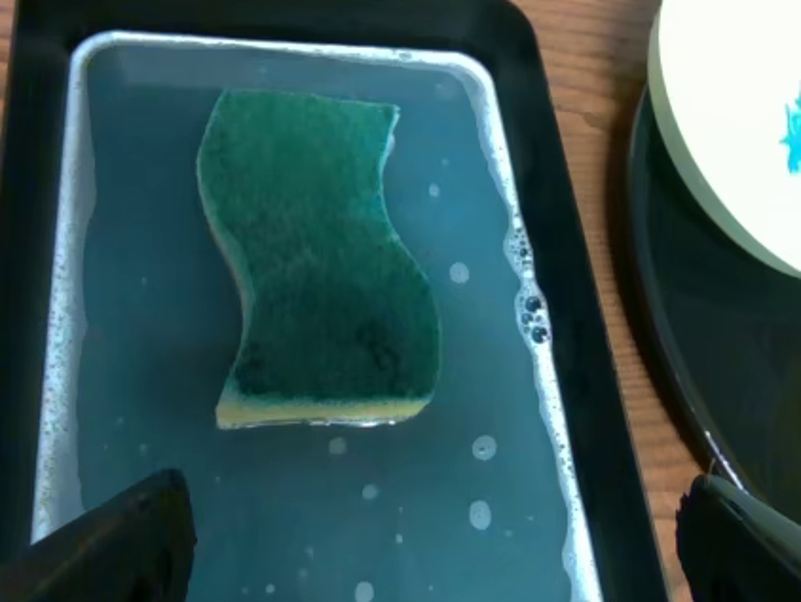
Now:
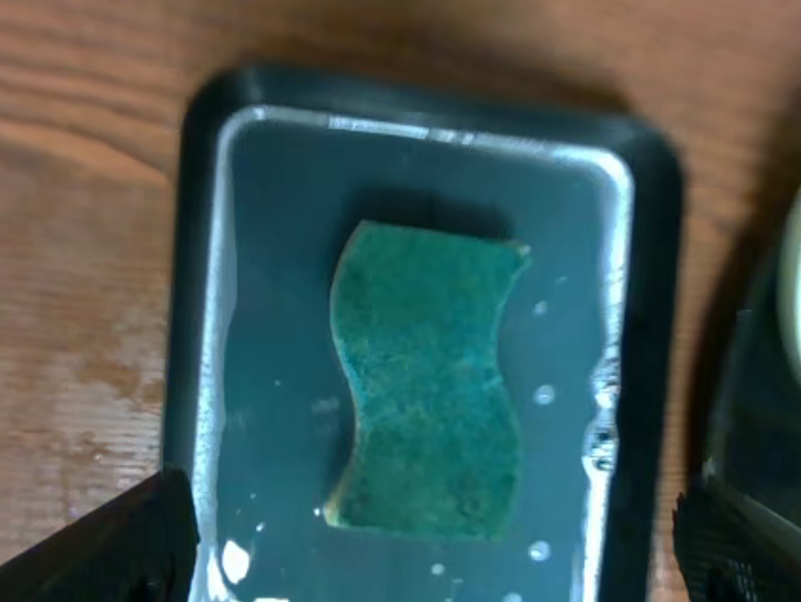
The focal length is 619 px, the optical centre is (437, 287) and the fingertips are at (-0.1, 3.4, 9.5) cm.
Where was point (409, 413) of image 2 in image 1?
[297, 265]
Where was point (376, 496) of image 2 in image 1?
[272, 359]
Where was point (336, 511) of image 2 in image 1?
[228, 388]
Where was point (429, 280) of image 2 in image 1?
[299, 131]
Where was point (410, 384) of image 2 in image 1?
[293, 234]
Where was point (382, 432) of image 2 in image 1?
[270, 292]
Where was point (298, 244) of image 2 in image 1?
[162, 146]
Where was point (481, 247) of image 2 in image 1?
[348, 103]
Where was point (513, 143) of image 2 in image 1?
[371, 51]
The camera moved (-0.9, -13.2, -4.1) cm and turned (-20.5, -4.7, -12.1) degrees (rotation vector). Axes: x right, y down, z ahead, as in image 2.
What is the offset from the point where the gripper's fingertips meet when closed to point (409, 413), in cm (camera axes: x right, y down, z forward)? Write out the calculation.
Match in image 1: (297, 265)
Lens distortion: small
With the camera's turn undone = (297, 265) rotated by (20.5, 4.7, 12.1) degrees = (373, 7)
Disparity in y = 7 - 413 = -406 px
Pixels from centre = 7 - 287 = -280 px
Depth = (focal length × move down - pixels from centre × move ahead) / disparity = (619 × (-13.2) - (-280) × (-4.1)) / (-406) = (-8170.8 - 1148) / (-406) = -9318.8 / (-406) = 23.0 cm
Right of the camera = (x - centre x) × depth / focal length = (409 - 437) × 23.0 / 619 = -1.0 cm
Down from the camera = (y - centre y) × depth / focal length = (413 - 287) × 23.0 / 619 = 4.7 cm
From the fingertips = (right, down, depth) - fingertips = (-1.0, 4.7, 23.0) - (-0.1, 3.4, 9.5) = (-0.9, 1.3, 13.5) cm
Would the fingertips close on that exact spot? no
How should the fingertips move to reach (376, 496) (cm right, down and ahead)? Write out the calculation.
Match in image 1: (272, 359)
Lens distortion: small
With the camera's turn undone = (272, 359) rotated by (20.5, 4.7, 12.1) degrees = (333, 105)
Disparity in y = 105 - 496 = -391 px
Pixels from centre = 105 - 287 = -182 px
Depth = (focal length × move down - pixels from centre × move ahead) / disparity = (619 × (-13.2) - (-182) × (-4.1)) / (-391) = (-8170.8 - 746.2) / (-391) = -8917 / (-391) = 22.8 cm
Right of the camera = (x - centre x) × depth / focal length = (376 - 437) × 22.8 / 619 = -2.2 cm
Down from the camera = (y - centre y) × depth / focal length = (496 - 287) × 22.8 / 619 = 7.7 cm
From the fingertips = (right, down, depth) - fingertips = (-2.2, 7.7, 22.8) - (-0.1, 3.4, 9.5) = (-2.1, 4.3, 13.3) cm
Would the fingertips close on that exact spot? no
